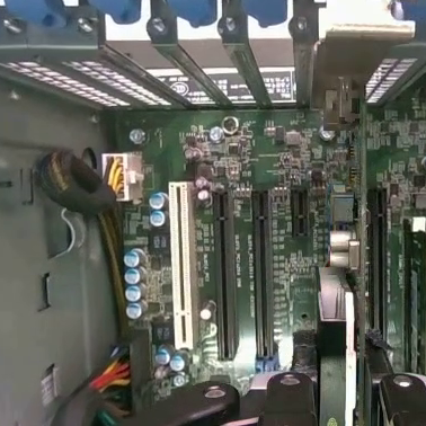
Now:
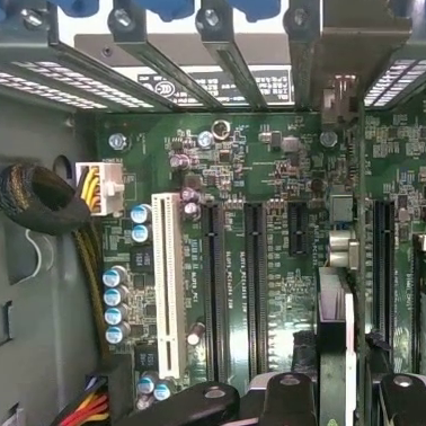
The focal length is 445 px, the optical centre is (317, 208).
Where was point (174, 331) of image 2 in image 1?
[188, 306]
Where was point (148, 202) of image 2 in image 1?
[164, 190]
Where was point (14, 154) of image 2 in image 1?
[51, 145]
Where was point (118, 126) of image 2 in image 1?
[138, 122]
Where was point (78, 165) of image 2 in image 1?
[104, 155]
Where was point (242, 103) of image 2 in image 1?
[249, 101]
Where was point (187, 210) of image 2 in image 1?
[200, 196]
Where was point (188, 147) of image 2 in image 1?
[201, 141]
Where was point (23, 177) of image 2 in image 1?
[62, 162]
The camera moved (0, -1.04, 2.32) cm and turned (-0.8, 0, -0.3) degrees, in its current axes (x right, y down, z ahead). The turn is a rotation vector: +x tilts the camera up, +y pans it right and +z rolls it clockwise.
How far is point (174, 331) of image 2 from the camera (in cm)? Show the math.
Match in image 1: (188, 306)
Lens distortion: small
Corrected for the turn = (188, 306) rotated by (0.8, 0, 0.3) degrees = (188, 299)
Parallax in y = 299 - 331 = -32 px
Pixels from centre = 299 - 208 = 91 px
Depth = (focal length * move down - pixels from centre * move ahead) / parallax = (445 * (-1.04) - 91 * 2.32) / (-32) = (-462.8 - 211.12) / (-32) = -673.92 / (-32) = 21.1 cm
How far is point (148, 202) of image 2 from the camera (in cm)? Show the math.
Match in image 1: (164, 190)
Lens distortion: small
Corrected for the turn = (164, 190) rotated by (0.8, 0, 0.3) degrees = (164, 183)
Parallax in y = 183 - 202 = -19 px
Pixels from centre = 183 - 208 = -25 px
Depth = (focal length * move down - pixels from centre * move ahead) / parallax = (445 * (-1.04) - (-25) * 2.32) / (-19) = (-462.8 - (-58)) / (-19) = -404.8 / (-19) = 21.3 cm
